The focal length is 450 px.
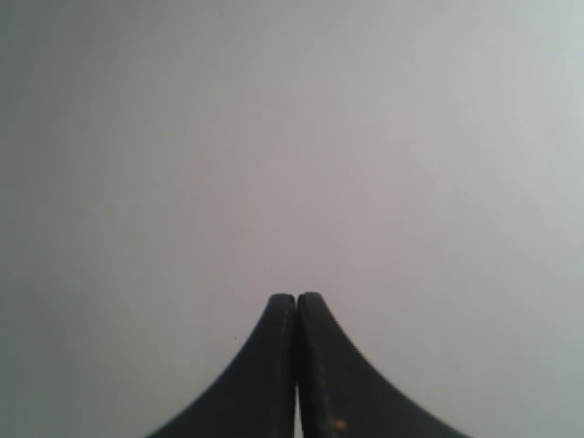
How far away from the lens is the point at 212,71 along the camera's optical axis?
506 mm

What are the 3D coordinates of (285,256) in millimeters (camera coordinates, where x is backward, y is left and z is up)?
(-501, 6, -61)

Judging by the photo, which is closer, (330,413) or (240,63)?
(330,413)

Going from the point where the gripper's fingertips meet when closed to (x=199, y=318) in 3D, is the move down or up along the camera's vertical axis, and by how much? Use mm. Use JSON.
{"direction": "down", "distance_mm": 96}

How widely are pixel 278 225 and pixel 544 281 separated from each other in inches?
11.50

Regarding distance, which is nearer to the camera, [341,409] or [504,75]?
[341,409]

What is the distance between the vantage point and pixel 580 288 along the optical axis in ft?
1.595

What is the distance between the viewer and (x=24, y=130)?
51.6cm

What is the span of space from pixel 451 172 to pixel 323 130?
5.76 inches

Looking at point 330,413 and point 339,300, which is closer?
point 330,413

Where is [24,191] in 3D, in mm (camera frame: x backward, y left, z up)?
(-515, 302, 12)

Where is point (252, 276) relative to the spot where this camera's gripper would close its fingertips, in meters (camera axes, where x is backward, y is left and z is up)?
(-0.382, 0.045, -0.050)

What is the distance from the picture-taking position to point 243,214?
50.3cm

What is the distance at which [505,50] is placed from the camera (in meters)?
0.490

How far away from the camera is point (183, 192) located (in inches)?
19.95

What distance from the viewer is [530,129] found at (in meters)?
0.488

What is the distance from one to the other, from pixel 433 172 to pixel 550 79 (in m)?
0.157

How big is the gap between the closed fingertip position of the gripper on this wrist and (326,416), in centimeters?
5.5

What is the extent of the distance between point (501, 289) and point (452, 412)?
14.3 cm

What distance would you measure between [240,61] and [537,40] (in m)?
0.322

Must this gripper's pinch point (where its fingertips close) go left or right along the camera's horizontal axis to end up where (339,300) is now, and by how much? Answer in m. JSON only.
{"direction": "right", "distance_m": 0.053}

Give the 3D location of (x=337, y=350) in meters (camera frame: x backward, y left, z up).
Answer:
(-0.086, -0.009, -0.028)

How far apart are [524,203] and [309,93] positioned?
0.856 feet

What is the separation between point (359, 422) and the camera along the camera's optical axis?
0.063 m

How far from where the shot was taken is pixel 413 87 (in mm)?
495
